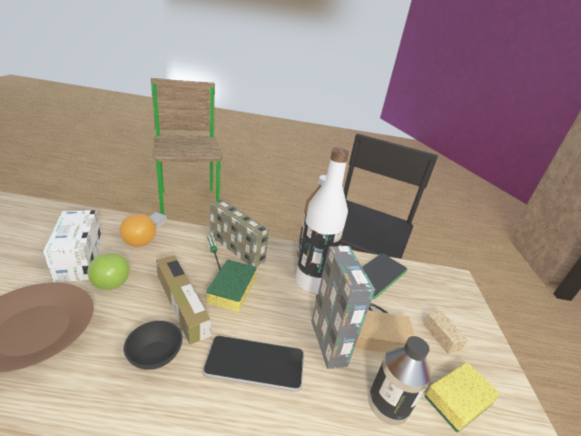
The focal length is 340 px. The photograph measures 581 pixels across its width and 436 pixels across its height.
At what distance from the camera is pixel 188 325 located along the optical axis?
54.7cm

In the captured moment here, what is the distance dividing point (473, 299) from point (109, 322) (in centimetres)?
74.7

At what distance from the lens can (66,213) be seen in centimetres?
70.2

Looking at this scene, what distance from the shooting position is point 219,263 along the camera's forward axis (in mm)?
735

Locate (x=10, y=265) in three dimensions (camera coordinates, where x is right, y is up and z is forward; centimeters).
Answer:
(-55.2, -9.4, 66.4)

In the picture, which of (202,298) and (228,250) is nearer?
(202,298)

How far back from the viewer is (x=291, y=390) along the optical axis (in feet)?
1.70

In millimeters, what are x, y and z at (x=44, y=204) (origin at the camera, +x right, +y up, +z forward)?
(-621, 33, 853)

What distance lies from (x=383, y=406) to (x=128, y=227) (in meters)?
0.59

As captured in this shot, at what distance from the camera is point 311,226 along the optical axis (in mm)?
640

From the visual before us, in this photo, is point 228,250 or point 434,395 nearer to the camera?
point 434,395

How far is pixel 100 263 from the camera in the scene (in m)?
0.61

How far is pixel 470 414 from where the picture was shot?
0.49 m

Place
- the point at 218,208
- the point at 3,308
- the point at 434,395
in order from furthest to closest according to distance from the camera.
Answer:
the point at 218,208 → the point at 3,308 → the point at 434,395

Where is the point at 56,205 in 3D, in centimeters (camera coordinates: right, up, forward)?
(-59.3, 3.1, 85.6)

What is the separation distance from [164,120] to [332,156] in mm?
2133

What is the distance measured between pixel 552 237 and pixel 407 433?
2422 millimetres

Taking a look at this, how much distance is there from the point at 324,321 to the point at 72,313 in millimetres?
434

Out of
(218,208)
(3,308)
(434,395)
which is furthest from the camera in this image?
(218,208)

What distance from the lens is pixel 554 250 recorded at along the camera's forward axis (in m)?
2.26

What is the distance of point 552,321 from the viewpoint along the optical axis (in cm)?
199.5

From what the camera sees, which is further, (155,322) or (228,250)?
(228,250)

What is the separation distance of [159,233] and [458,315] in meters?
0.70
